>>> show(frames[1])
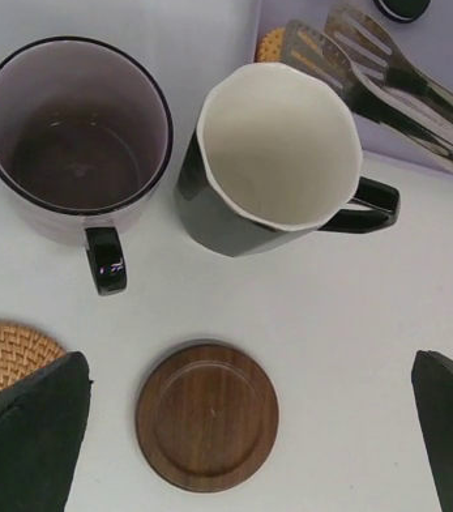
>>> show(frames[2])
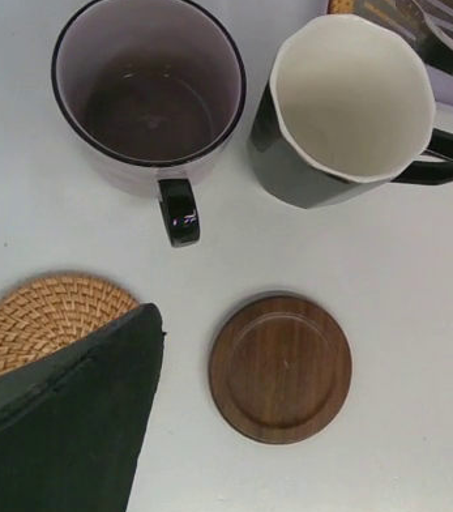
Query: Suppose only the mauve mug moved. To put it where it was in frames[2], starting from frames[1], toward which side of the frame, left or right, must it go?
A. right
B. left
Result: A. right
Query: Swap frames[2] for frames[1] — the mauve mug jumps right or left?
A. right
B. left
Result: B. left
